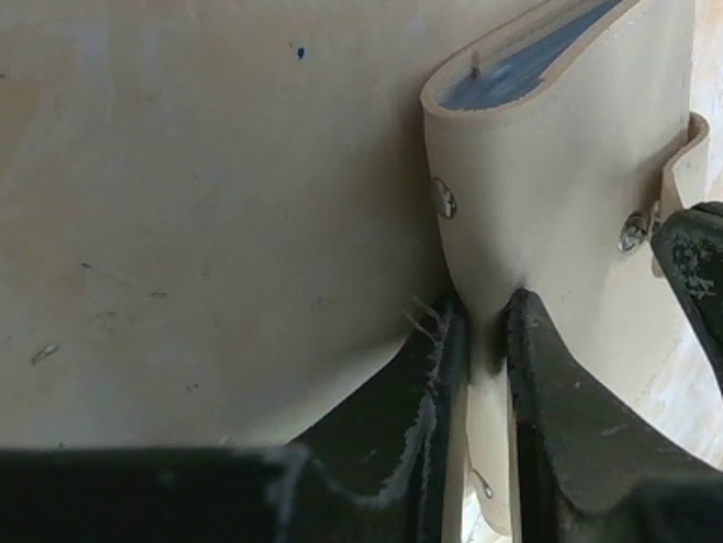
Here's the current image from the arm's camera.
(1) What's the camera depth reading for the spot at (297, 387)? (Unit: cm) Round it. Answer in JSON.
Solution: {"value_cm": 13}
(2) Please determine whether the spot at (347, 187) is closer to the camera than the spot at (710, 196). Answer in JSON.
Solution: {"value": true}
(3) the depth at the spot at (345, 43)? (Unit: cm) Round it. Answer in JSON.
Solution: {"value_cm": 11}
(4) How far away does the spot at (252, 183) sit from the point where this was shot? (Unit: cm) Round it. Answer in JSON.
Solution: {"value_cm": 11}
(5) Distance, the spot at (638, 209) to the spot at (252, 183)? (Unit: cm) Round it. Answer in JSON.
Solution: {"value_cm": 9}
